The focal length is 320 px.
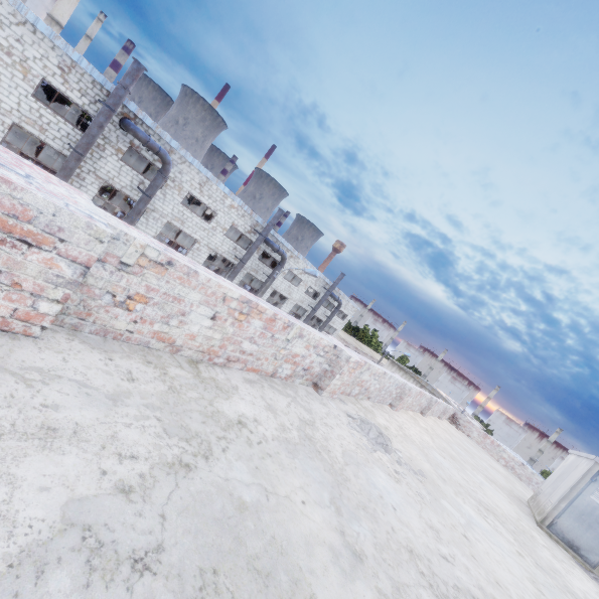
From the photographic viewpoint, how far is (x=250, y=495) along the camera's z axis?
2.01 metres

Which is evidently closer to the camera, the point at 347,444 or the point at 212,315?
the point at 212,315

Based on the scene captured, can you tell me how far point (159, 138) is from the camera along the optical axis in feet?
63.6

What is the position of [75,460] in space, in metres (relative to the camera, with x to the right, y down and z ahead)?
(-1.02, 0.73, 1.42)

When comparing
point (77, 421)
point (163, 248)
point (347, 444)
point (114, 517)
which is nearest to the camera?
point (114, 517)

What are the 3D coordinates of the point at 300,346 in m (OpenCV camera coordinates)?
(0.01, 0.64, 4.29)

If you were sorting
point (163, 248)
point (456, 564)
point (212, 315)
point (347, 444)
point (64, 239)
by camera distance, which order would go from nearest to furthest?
1. point (64, 239)
2. point (163, 248)
3. point (212, 315)
4. point (456, 564)
5. point (347, 444)

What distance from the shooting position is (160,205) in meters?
21.5

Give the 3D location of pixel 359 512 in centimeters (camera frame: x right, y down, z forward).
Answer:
(52, 184, 276)

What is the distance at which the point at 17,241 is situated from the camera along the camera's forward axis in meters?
1.60

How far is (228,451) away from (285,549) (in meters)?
0.69

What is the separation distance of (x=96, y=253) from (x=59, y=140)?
2011cm

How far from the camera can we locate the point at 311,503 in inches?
94.0

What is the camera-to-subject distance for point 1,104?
14.5 metres

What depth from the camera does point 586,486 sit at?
820 centimetres

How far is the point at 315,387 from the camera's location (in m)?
5.16

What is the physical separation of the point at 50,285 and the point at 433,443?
30.2 feet

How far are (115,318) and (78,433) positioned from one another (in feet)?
3.36

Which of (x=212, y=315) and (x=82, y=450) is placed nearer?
(x=82, y=450)

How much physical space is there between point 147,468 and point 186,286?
140 centimetres

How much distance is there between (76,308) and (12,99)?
19562mm

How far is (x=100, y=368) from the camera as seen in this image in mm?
2068
